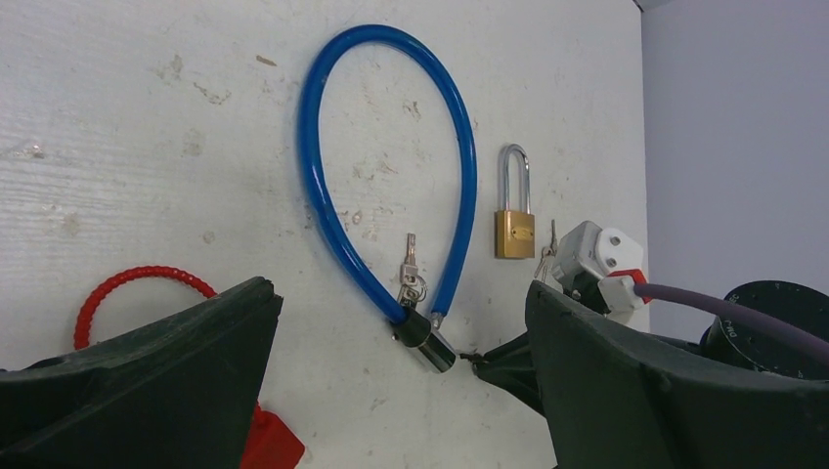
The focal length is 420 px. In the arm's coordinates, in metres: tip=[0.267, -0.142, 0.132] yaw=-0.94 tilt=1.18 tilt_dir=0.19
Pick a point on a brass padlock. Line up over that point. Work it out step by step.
Brass padlock: at (513, 222)
Where the gripper would land: (244, 284)
Gap right in the image ≈ 0.254 m
Gap up in the image ≈ 0.062 m
Image right, in the arm's axes = (cos(yaw), sin(yaw)) = (cos(-0.94), sin(-0.94)) = (0.590, -0.808)
Image up, in the arm's axes = (-sin(yaw), cos(yaw)) = (0.808, 0.590)
Move = gap right * image right + gap up * image up = 0.254 * (0.590, -0.808) + 0.062 * (0.808, 0.590) = (0.200, -0.169) m
New position = tip + move = (0.267, -0.142) + (0.200, -0.169) = (0.467, -0.311) m
Distance to move = sqrt(0.200^2 + (-0.169)^2) = 0.262 m
Lined up before the move (within 0.02 m)? 0.262 >= 0.02, so no
